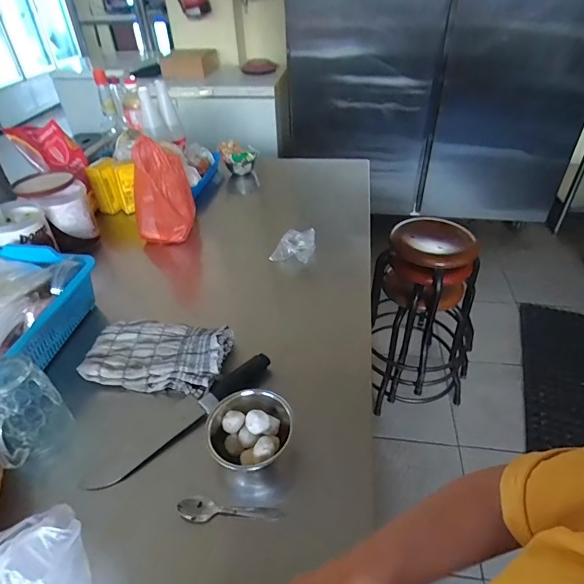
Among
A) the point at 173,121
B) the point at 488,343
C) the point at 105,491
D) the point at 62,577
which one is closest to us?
the point at 62,577

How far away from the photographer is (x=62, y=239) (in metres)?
0.91

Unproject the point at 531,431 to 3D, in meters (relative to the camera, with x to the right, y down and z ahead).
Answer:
(0.844, 0.492, 1.444)

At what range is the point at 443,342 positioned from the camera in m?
1.61

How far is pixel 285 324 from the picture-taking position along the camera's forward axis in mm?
1753

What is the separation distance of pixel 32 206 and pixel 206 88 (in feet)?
5.78

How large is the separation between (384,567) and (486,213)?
221.3 centimetres

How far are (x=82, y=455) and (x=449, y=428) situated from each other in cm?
123.3

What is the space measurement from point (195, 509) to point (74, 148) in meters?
0.96

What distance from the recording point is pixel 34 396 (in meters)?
0.51

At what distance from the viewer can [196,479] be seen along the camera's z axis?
0.54 metres

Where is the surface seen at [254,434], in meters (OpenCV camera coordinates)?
(-0.047, 0.178, 0.515)

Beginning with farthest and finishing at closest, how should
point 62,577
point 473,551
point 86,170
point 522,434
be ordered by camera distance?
point 522,434, point 86,170, point 62,577, point 473,551

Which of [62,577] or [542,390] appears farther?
[542,390]

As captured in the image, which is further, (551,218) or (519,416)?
(551,218)

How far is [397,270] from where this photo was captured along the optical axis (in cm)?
123.0

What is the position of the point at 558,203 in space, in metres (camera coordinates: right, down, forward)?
(1.404, -0.468, 2.162)

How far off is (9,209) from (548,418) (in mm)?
1760

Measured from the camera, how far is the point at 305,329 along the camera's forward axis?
173.8 centimetres

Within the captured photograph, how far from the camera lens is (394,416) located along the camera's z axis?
146.6 centimetres

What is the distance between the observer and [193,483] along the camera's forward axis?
0.54m

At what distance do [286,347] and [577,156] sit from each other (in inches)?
66.57

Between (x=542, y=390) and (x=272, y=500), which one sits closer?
(x=272, y=500)
